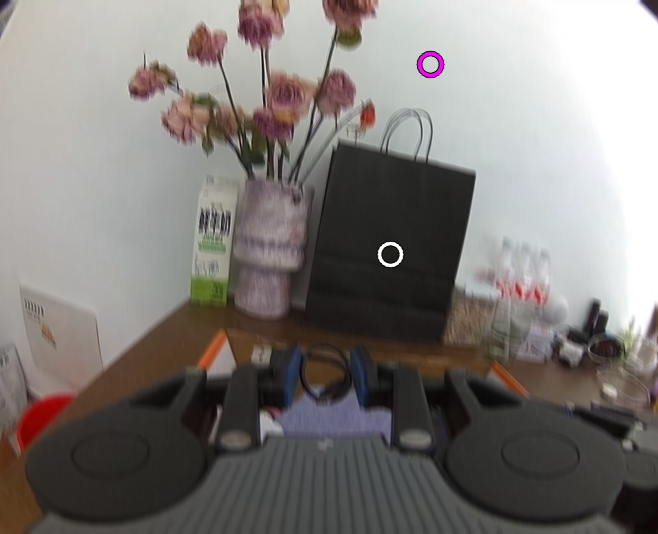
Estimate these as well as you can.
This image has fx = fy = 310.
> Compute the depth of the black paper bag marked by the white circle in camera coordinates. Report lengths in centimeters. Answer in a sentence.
As far as I can tell, the black paper bag marked by the white circle is 51.3 centimeters from the camera.
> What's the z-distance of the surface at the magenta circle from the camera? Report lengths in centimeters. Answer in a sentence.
The distance between the camera and the surface at the magenta circle comes out to 52.4 centimeters.
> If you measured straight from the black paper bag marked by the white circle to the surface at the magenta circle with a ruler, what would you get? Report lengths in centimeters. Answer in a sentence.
The direct distance between the black paper bag marked by the white circle and the surface at the magenta circle works out to 43.9 centimeters.
